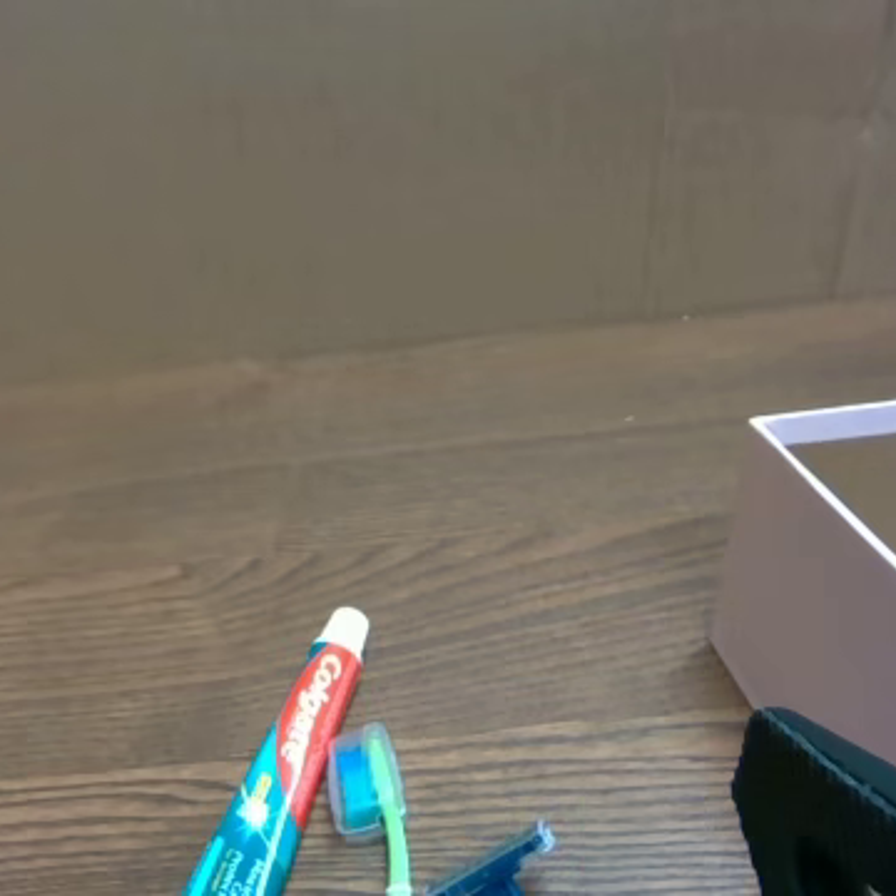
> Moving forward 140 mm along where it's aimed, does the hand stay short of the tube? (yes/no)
no
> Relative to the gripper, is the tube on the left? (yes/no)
yes
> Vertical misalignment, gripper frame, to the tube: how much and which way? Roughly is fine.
down 148 mm
